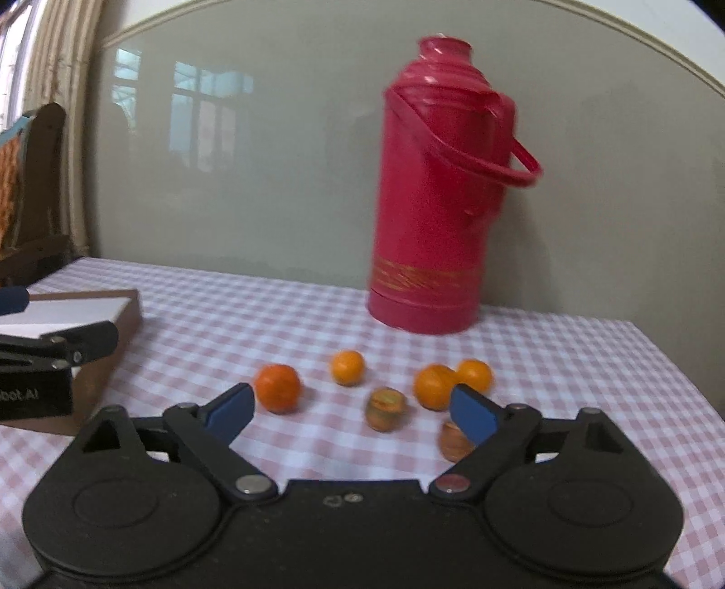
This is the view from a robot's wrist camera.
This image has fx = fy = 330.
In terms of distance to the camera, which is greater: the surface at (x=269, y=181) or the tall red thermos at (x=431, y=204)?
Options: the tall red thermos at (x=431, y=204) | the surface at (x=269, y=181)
the surface at (x=269, y=181)

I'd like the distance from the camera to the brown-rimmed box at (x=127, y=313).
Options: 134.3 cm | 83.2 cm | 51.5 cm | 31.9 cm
31.9 cm

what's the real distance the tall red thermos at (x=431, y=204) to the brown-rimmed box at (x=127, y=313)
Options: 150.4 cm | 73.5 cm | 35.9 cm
35.9 cm

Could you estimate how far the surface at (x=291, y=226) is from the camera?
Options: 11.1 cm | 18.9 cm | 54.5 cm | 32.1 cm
54.5 cm

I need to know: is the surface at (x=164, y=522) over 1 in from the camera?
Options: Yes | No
Yes

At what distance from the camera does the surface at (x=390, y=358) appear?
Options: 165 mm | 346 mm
346 mm

